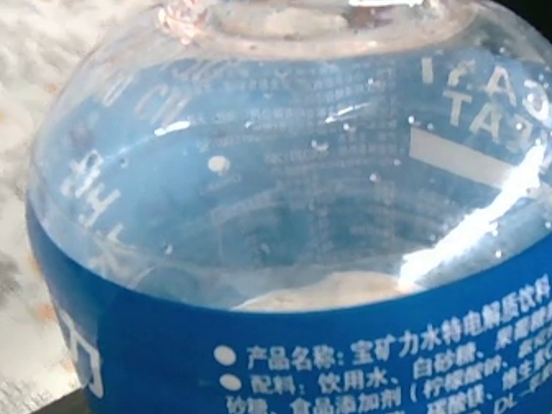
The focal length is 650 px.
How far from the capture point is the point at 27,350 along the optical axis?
426mm

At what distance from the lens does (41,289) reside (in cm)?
45.5

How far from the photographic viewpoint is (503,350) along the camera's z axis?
0.058 metres

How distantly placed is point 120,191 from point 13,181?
1.560 feet

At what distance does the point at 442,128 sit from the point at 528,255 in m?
0.015

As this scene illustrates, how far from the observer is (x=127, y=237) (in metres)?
0.062

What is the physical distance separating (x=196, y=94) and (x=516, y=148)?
1.28 inches

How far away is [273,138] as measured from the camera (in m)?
0.063

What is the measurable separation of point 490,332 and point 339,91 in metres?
0.028

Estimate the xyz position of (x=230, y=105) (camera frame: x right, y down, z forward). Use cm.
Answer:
(-0.4, -1.0, 6.6)

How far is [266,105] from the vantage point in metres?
0.065

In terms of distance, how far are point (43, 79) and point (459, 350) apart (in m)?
0.571

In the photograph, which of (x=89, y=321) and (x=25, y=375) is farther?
(x=25, y=375)

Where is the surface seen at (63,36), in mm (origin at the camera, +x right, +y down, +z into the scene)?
(-190, -152, 609)

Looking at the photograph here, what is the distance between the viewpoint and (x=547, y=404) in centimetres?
6.9

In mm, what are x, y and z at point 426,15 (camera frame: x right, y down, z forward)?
(16, -20, 68)

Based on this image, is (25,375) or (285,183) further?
(25,375)

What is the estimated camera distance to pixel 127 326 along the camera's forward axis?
0.059 metres

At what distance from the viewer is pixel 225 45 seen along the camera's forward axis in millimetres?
70

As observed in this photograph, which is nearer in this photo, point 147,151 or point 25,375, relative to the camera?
point 147,151
